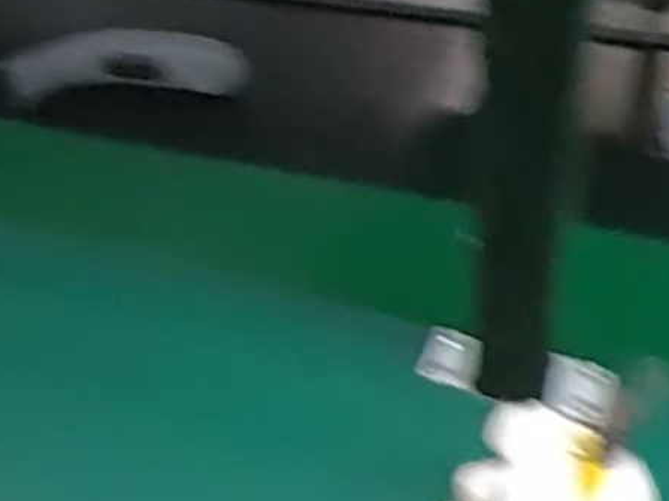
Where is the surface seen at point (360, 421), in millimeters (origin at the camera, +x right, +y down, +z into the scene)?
(18, 119, 632)

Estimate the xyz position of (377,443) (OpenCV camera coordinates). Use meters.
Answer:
(0.030, 0.134, 0.628)

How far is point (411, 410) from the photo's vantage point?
62.8 cm

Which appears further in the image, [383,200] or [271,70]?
[271,70]

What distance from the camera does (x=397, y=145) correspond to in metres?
1.005

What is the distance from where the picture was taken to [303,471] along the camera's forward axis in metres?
0.641

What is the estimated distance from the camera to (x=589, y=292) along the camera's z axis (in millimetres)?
584

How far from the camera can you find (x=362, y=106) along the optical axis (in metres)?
1.002

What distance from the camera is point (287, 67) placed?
99.9 cm

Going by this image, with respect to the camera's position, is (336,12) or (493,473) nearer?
(493,473)

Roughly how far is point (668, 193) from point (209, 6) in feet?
3.157

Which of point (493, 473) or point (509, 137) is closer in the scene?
point (493, 473)

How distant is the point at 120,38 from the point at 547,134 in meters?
0.423

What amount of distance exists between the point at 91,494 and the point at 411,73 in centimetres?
54.5

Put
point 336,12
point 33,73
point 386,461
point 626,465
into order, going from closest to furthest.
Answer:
1. point 626,465
2. point 386,461
3. point 33,73
4. point 336,12

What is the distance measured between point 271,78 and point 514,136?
27.7cm

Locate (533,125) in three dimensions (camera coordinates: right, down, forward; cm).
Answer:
(20.2, -12.6, 91.0)

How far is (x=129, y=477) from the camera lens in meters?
0.656

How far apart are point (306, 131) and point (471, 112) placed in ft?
0.631

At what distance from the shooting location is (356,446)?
0.634 metres

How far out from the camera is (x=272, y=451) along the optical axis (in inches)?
25.49

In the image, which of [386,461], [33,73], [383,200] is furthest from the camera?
[33,73]

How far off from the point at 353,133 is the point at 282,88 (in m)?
0.092
